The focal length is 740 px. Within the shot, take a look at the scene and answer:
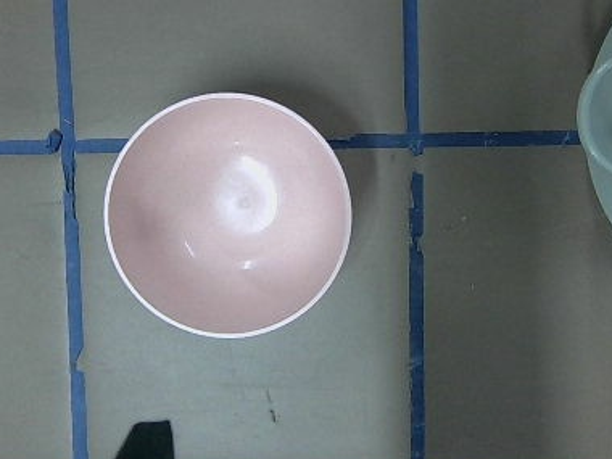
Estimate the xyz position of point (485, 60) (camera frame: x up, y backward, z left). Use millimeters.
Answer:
(115, -497, -123)

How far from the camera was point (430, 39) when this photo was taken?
49.7 centimetres

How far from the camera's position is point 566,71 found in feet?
1.624

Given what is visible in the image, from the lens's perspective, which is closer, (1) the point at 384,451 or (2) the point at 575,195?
(2) the point at 575,195

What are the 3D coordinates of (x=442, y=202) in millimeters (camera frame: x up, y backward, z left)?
(19, -514, -95)

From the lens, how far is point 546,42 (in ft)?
1.617

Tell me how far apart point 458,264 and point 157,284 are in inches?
8.04

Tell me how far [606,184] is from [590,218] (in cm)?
8.9

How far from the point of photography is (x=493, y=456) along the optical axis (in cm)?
53.9

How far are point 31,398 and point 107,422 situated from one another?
0.186 feet

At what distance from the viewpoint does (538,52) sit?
1.621 feet

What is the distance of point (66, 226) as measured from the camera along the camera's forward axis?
53.2 centimetres

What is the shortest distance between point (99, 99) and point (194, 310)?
16.2 centimetres

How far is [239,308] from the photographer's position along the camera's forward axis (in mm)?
494

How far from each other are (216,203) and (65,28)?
0.523 ft

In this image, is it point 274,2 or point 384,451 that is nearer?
point 274,2

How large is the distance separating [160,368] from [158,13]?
248 millimetres

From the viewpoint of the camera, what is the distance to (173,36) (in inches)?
19.97

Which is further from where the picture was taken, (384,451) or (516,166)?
(384,451)

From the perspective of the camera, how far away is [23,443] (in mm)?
558

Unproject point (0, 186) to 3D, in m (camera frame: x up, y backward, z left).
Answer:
(0.031, -0.530, 0.213)
